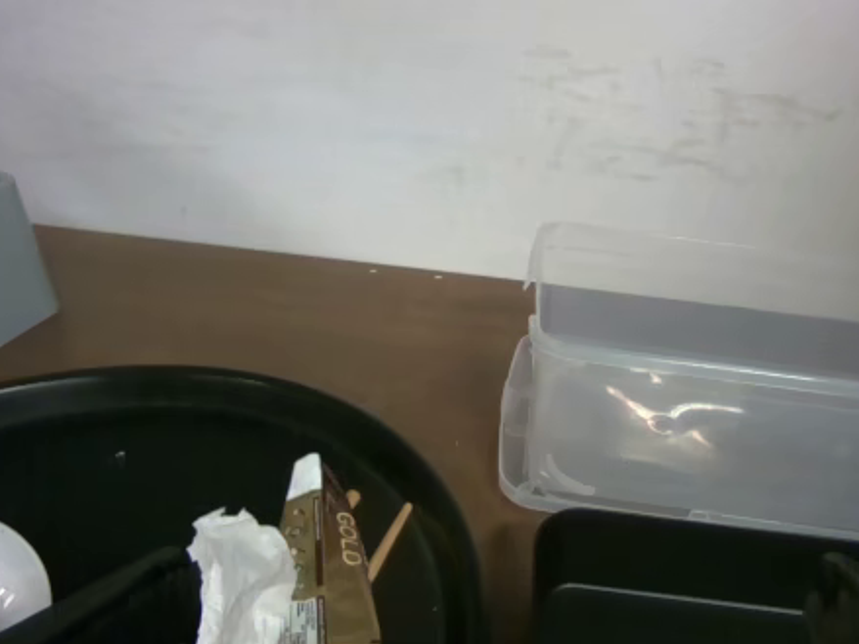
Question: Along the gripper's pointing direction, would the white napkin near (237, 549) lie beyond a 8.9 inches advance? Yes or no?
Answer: no

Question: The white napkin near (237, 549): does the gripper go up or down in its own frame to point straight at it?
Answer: down

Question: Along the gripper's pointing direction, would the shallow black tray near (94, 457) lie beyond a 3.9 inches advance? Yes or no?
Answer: yes

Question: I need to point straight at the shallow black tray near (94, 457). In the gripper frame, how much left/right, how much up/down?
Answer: left: 8.9 inches, down: 5.1 inches

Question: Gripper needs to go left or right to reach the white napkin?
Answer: left

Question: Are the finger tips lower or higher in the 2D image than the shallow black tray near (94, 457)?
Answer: lower

